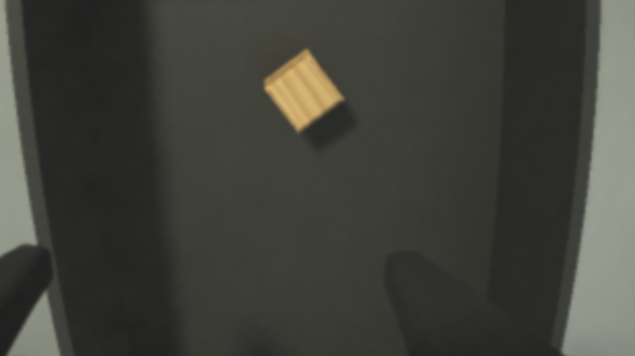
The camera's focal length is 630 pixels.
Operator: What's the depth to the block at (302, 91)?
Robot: about 0.212 meters
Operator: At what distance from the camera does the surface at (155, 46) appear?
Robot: about 0.222 meters
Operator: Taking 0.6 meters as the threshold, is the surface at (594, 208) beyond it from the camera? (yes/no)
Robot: no
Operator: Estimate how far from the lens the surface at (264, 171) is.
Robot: about 0.241 meters
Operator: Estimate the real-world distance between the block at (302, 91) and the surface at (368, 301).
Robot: about 0.100 meters
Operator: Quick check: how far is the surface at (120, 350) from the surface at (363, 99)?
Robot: about 0.142 meters
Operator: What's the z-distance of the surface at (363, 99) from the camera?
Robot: about 0.235 meters
